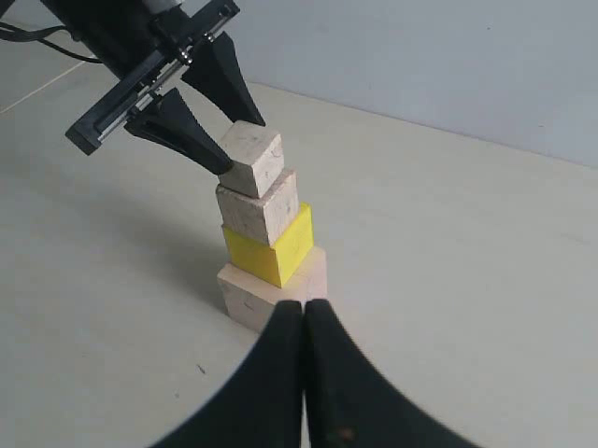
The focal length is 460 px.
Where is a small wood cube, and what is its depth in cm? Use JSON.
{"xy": [254, 147], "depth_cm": 34.9}
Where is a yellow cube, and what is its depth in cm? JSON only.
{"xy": [275, 263], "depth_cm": 41.2}
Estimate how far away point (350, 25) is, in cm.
68.6
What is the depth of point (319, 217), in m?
0.61
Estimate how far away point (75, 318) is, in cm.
53.7
